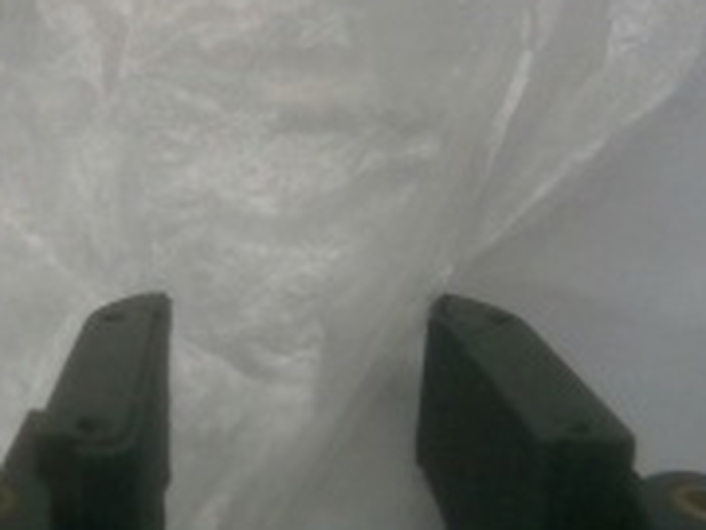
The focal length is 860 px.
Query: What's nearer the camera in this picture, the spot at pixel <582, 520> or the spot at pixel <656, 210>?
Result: The spot at pixel <582, 520> is nearer the lens.
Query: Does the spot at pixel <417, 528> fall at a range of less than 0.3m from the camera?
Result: Yes.
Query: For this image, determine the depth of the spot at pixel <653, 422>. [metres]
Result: 0.131m or so.
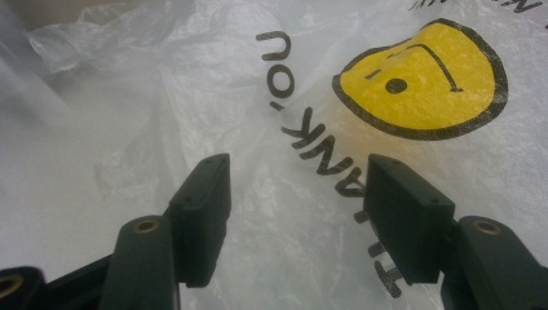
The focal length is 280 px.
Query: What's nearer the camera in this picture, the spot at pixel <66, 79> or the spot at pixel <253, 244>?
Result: The spot at pixel <253, 244> is nearer the lens.
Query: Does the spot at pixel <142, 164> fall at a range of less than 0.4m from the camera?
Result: Yes.
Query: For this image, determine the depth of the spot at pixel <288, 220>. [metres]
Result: 0.177m or so.
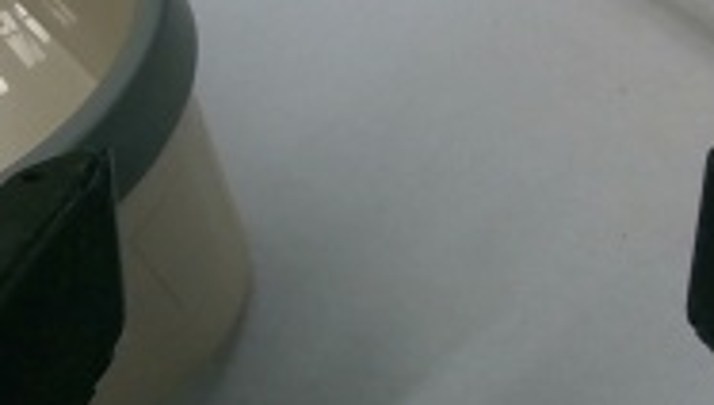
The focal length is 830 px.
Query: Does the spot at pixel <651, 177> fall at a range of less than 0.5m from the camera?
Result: Yes.
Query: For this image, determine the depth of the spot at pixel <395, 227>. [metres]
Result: 0.198m or so.
